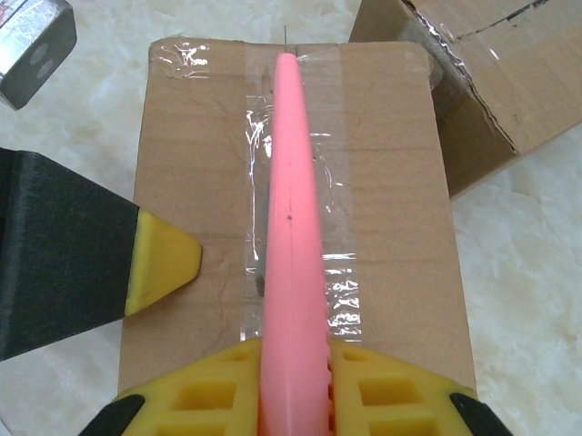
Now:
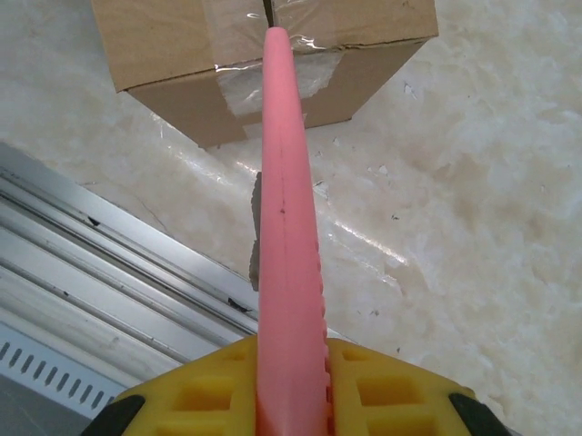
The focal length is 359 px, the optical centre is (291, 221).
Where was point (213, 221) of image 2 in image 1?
out of view
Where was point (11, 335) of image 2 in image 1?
out of view
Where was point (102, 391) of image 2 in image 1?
out of view
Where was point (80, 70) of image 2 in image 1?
[95, 335]
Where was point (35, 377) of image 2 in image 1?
out of view
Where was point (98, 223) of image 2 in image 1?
out of view
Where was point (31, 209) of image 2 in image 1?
out of view
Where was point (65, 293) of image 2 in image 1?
out of view
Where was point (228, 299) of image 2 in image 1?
out of view
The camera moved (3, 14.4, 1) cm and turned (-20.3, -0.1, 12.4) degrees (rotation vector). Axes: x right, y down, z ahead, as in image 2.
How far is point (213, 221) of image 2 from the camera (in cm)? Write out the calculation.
Match in image 1: out of view, so can't triangulate
Depth by eye: about 30.7 cm
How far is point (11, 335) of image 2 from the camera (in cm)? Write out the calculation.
Match in image 1: out of view, so can't triangulate
Depth by eye: about 30.0 cm
